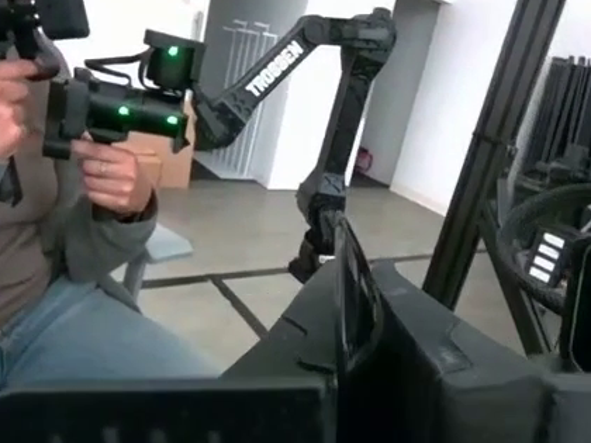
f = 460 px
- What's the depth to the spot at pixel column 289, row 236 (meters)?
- 3.10 metres.
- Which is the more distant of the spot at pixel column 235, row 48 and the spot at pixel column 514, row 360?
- The spot at pixel column 235, row 48.
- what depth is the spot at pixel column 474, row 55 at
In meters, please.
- 4.01 metres.
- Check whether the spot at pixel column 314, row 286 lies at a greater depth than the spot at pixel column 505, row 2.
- No.
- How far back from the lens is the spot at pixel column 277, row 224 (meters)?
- 3.29 metres.
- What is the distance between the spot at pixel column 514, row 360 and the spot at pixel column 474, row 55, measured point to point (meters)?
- 4.54 metres.
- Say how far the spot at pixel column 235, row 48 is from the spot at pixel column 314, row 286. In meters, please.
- 4.45 metres.
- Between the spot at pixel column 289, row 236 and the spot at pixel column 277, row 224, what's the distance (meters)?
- 0.22 metres.
